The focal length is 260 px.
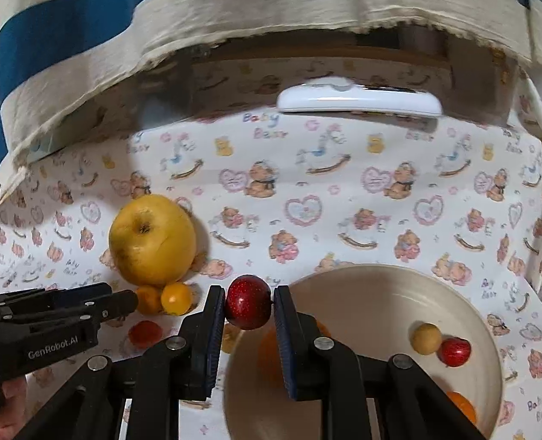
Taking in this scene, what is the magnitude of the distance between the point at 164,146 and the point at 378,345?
25.3 cm

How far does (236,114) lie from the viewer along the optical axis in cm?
21.4

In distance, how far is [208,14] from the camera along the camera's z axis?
12.6 centimetres

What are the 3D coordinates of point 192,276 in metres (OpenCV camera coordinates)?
(-0.081, 0.059, 0.258)

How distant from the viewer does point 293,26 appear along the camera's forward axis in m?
0.192

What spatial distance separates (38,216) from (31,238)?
53 millimetres

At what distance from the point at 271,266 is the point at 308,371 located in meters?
0.190

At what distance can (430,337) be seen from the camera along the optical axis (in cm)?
15.0

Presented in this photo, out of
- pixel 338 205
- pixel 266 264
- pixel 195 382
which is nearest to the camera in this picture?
pixel 195 382

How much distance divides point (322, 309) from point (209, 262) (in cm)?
13.1

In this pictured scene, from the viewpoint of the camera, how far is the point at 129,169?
0.243m

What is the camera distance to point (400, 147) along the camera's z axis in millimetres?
203

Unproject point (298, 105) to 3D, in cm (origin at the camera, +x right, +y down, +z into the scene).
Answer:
(2.3, -9.3, 19.7)

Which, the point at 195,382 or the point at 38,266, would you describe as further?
the point at 38,266

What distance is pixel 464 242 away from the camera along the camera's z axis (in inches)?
8.88

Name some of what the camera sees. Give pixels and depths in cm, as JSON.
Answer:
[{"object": "tan ball-shaped fruit", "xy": [426, 337], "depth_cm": 15.2}, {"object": "cream bowl", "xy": [386, 279], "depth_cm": 20.4}, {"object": "small dark red fruit", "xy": [248, 302], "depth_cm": 11.4}, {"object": "teddy-bear print cloth", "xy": [334, 202], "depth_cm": 24.1}]

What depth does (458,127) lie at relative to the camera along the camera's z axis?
185 mm
